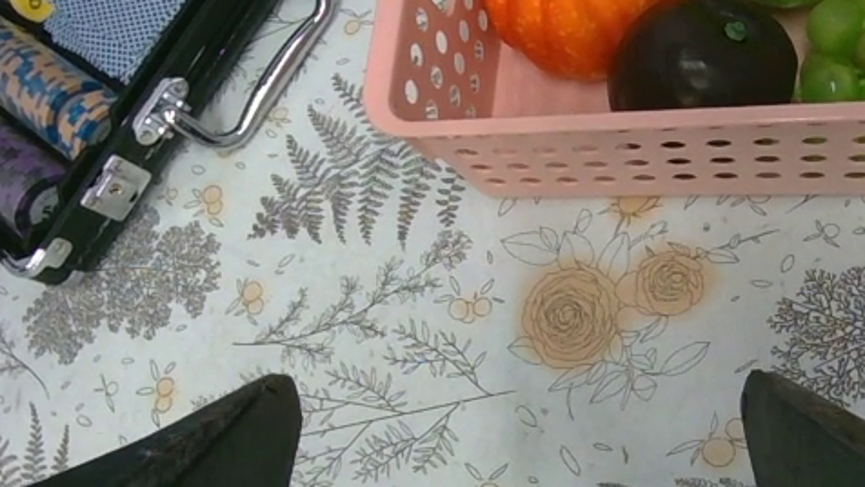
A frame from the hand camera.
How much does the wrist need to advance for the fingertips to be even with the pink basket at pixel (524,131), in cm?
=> 11.8 cm
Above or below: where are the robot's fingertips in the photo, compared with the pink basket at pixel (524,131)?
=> below
